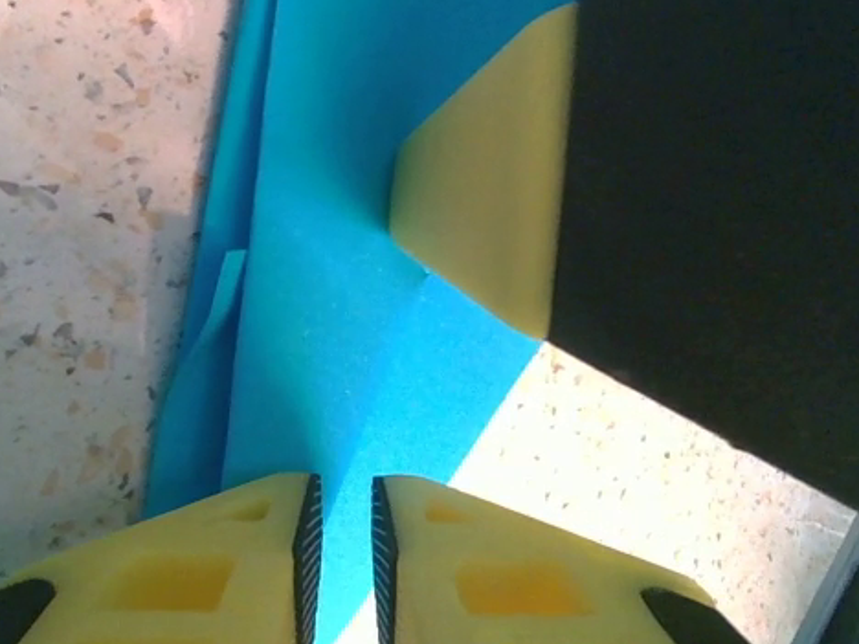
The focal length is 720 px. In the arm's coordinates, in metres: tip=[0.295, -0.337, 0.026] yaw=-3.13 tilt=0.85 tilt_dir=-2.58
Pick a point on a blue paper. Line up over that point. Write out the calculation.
Blue paper: pixel (371, 369)
Where the gripper would land: (276, 475)
Error right in the image ≈ 0.019 m
Error up in the image ≈ 0.013 m
Image right, in the arm's axes = (cos(yaw), sin(yaw)) = (cos(-3.13), sin(-3.13)) = (-1.000, -0.012)
Image up, in the arm's axes = (-sin(yaw), cos(yaw)) = (0.012, -1.000)
Move = error right × image right + error up × image up = 0.019 × (-1.000, -0.012) + 0.013 × (0.012, -1.000) = (-0.019, -0.013) m
Target = tip + move = (0.295, -0.337) + (-0.019, -0.013) = (0.276, -0.350) m
Distance to move = √((-0.019)² + (-0.013)²) = 0.023 m
Lined up before moving (within 0.02 m)? 0.023 ≥ 0.02, so no
